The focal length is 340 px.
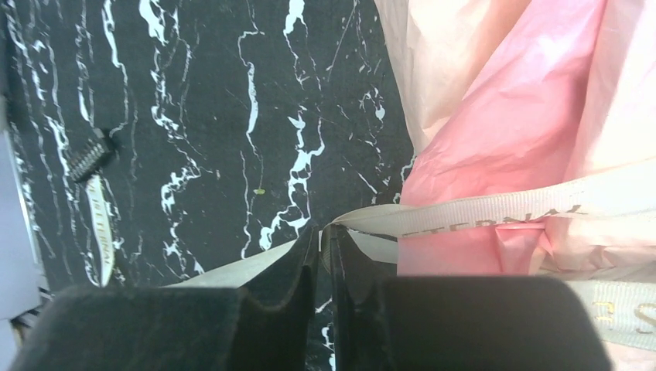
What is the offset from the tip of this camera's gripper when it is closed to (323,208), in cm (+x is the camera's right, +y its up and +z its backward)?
(-0.2, 0.6, -8.5)

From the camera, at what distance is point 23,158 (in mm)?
387

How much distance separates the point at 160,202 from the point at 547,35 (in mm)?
305

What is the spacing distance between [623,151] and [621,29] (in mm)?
35

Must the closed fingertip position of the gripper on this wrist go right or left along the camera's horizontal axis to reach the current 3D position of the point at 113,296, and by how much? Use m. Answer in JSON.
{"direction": "left", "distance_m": 0.020}

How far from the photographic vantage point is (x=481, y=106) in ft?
0.39

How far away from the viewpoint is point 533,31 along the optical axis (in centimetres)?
10.2

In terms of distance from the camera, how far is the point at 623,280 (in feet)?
0.38

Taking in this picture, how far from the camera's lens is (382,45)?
19.2 cm

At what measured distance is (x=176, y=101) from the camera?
26.6 centimetres

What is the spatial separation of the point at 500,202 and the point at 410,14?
2.95 inches

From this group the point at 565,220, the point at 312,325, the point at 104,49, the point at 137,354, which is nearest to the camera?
the point at 137,354

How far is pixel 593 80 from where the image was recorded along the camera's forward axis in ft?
0.33

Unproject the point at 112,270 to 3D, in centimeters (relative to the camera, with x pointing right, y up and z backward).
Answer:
(-23.6, -8.9, -36.3)

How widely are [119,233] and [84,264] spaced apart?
0.298 feet

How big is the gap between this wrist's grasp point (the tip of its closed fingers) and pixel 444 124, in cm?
6.7

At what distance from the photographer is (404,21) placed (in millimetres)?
129

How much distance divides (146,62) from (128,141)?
0.08m

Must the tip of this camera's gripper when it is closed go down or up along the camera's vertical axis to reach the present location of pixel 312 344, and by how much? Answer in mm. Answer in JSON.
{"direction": "down", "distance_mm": 106}

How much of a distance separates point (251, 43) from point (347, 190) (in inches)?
4.69

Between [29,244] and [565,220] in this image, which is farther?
[29,244]

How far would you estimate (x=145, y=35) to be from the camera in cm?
26.3

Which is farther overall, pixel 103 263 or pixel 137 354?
pixel 103 263

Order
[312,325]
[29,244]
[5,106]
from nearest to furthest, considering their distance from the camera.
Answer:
[312,325]
[5,106]
[29,244]

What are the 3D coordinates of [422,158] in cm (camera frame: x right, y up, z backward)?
(3.5, 1.2, -12.6)

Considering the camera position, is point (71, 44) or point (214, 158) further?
point (71, 44)

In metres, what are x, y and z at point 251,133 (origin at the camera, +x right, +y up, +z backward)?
(-0.056, 0.040, -0.244)
